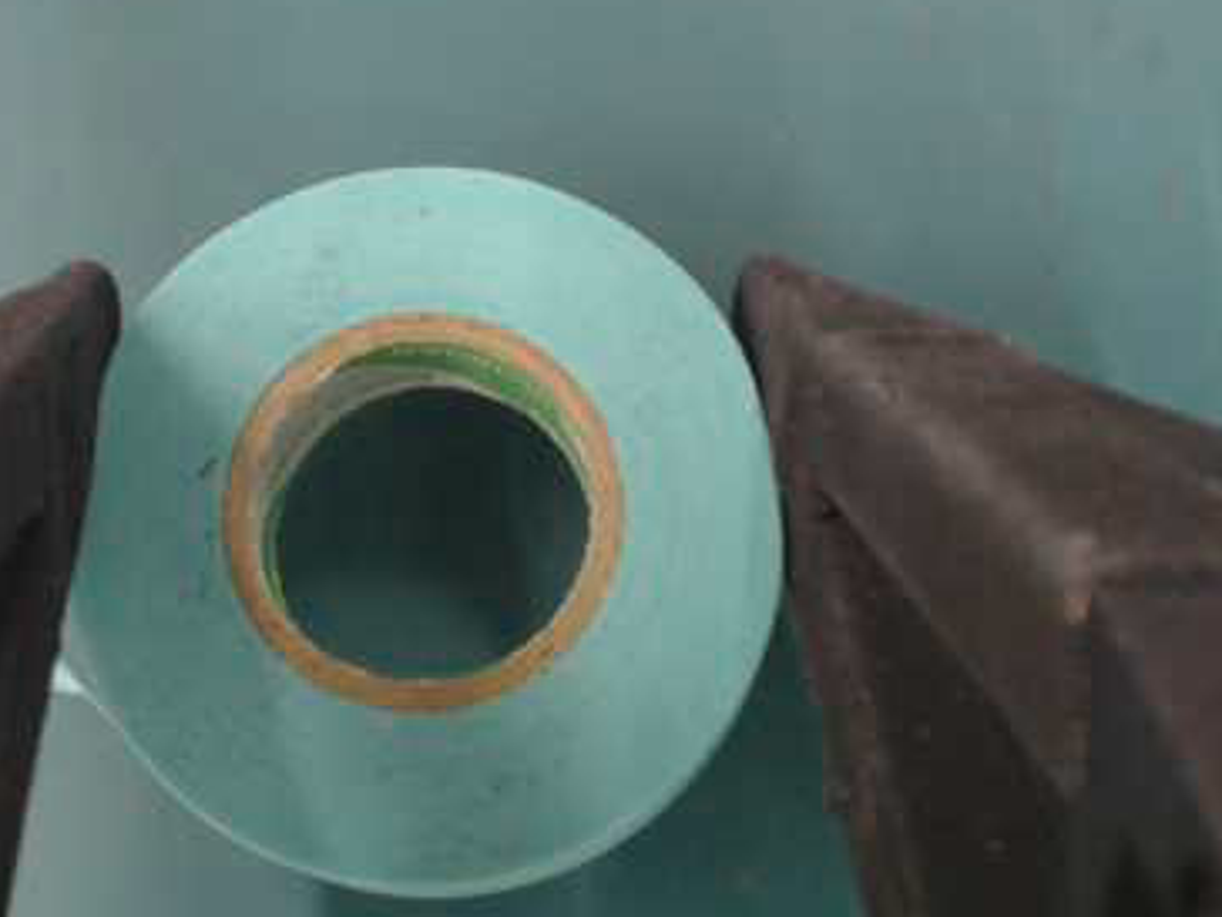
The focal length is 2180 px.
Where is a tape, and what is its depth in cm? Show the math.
Location: (424, 777)
Edge pixels: (373, 893), (499, 175)
Apparent span = sqrt((499 - 373)**2 + (893 - 175)**2) = 729 px
Physical span ~ 5.3 cm
Depth = focal length * physical span / apparent span = 2180 * 5.3 / 729 = 15.8 cm
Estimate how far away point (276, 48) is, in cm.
19.5
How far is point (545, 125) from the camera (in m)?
0.190
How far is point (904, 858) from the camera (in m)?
0.123
